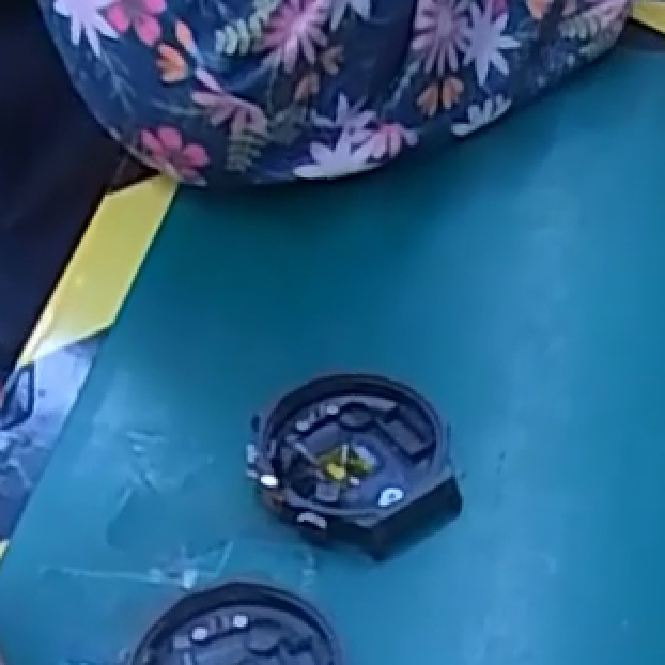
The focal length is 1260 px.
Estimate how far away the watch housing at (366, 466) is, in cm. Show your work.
Edges: (247, 468), (453, 468)
Actual size ≈ 5.3 cm
Size in pixels = 453 − 247 = 206 px
Distance = focal length × actual size ÷ size in pixels = 1260 × 5.3 ÷ 206 = 32.4 cm
